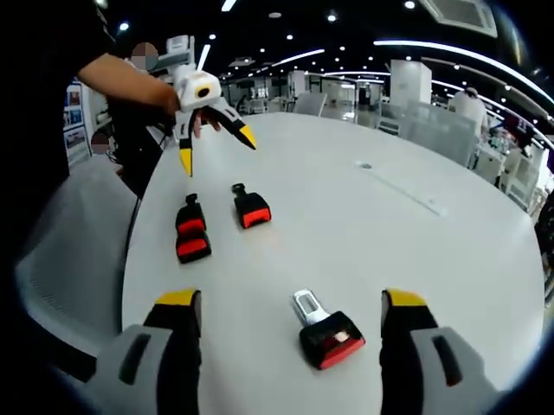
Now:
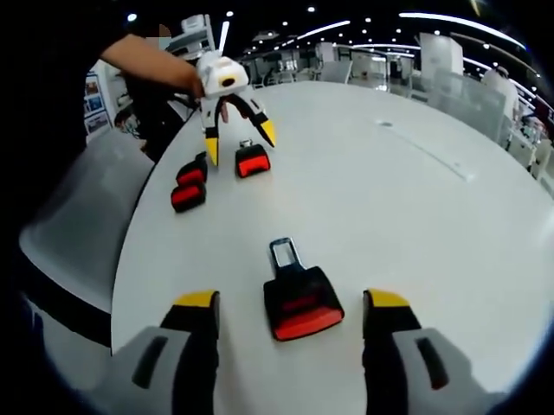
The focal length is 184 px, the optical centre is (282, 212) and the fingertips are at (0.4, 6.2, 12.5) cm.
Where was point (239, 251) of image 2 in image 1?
[261, 303]
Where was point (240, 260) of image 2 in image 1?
[265, 312]
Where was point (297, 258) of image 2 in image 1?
[319, 305]
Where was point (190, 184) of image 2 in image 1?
[194, 235]
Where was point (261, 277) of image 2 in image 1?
[289, 324]
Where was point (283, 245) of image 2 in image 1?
[304, 297]
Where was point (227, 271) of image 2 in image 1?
[254, 322]
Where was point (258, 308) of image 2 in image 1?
[295, 351]
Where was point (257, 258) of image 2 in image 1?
[281, 309]
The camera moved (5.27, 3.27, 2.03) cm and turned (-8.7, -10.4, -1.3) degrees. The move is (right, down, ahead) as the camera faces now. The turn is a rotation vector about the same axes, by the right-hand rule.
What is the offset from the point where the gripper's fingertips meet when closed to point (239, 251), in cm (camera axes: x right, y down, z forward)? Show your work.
In image 1: (261, 303)
Lens distortion: small
Without the rotation = (261, 303) rotated by (8.7, 10.4, 1.3) degrees = (293, 270)
Shift in x = 293 - 239 = 54 px
Pixels from centre = 293 - 282 = 11 px
Depth = (focal length * move right - pixels from centre * move ahead) / shift = (184 * 5.27 - 11 * 2.03) / 54 = (969.68 - 22.33) / 54 = 947.35 / 54 = 17.5 cm
Right of the camera ≈ -4.3 cm
Down from the camera ≈ 3.8 cm
From the fingertips = (right, down, depth) - fingertips = (-4.3, 3.8, 17.5) - (0.4, 6.2, 12.5) = (-4.7, -2.4, 5.0) cm
Between the fingers? no
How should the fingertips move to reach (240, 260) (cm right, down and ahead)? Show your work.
In image 1: (265, 312)
Lens distortion: large, but it mostly cancels out here
Without the rotation = (265, 312) rotated by (8.7, 10.4, 1.3) degrees = (297, 278)
Shift in x = 297 - 240 = 57 px
Pixels from centre = 297 - 282 = 15 px
Depth = (focal length * move right - pixels from centre * move ahead) / shift = (184 * 5.27 - 15 * 2.03) / 57 = (969.68 - 30.45) / 57 = 939.23 / 57 = 16.5 cm
Right of the camera ≈ -3.9 cm
Down from the camera ≈ 4.5 cm
From the fingertips = (right, down, depth) - fingertips = (-3.9, 4.5, 16.5) - (0.4, 6.2, 12.5) = (-4.3, -1.7, 4.0) cm
Between the fingers? no
